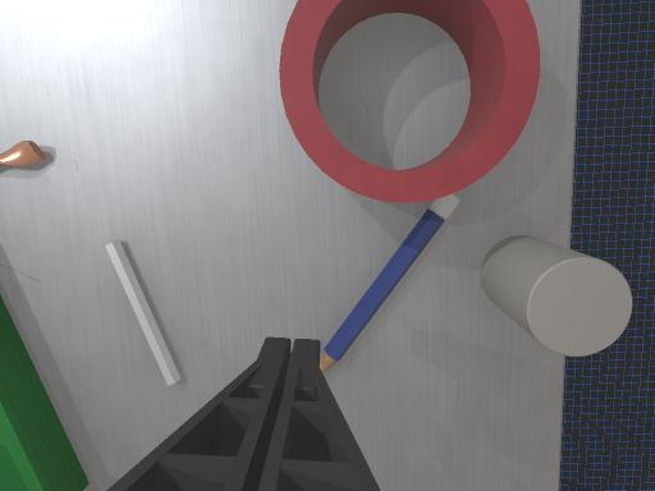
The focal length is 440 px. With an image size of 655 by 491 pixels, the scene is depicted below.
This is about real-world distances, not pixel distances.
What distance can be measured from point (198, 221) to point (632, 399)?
46.99 inches

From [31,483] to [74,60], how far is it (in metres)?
0.22

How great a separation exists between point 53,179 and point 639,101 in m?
1.10

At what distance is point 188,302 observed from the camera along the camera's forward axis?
24.4 centimetres

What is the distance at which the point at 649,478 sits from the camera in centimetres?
108.0

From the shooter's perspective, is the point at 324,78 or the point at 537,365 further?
the point at 537,365

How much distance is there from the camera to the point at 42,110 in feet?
0.75

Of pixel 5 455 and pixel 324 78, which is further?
pixel 5 455

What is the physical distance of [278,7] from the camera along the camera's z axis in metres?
0.22

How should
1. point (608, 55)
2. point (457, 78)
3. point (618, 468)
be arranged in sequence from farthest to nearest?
point (618, 468)
point (608, 55)
point (457, 78)

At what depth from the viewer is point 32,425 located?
0.24 m

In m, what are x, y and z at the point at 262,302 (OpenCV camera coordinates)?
(-0.035, 0.031, 0.242)

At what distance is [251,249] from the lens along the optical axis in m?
0.24

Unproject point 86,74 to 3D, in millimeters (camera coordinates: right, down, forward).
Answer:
(-122, -87, 225)

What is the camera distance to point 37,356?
0.25 m

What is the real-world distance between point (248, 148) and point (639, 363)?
3.797 ft

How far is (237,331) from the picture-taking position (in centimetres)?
24.6
